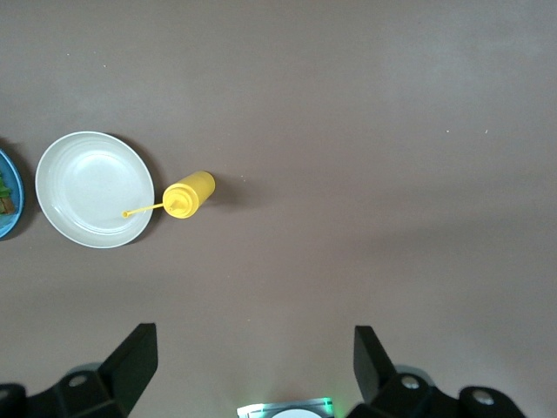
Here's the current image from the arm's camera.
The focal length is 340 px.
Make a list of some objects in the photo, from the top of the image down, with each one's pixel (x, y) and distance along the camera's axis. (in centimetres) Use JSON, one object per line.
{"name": "blue plate", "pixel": [10, 176], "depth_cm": 56.6}
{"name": "white plate", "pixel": [85, 181], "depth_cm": 57.5}
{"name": "yellow squeeze bottle", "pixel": [181, 199], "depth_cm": 43.5}
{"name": "green toy tree", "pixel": [7, 206], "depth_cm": 57.3}

